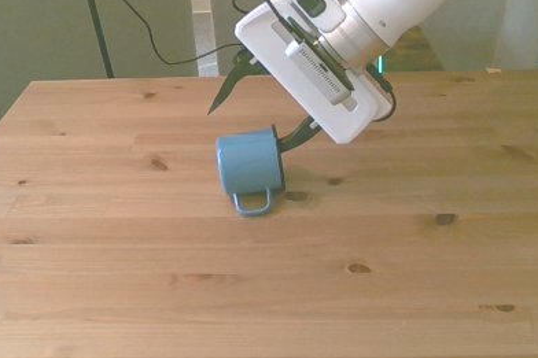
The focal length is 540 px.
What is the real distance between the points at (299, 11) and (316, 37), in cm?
3.9
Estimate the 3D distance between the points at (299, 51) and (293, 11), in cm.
4.9
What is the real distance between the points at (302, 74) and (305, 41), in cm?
4.0
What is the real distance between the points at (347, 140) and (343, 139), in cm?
0.5
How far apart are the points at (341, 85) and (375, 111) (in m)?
0.05
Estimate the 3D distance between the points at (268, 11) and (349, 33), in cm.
9.7
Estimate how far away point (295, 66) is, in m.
0.64
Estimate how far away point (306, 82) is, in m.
0.64
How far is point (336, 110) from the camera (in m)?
0.65
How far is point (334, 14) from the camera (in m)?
0.59
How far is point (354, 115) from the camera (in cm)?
64.7
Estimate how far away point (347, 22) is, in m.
0.59
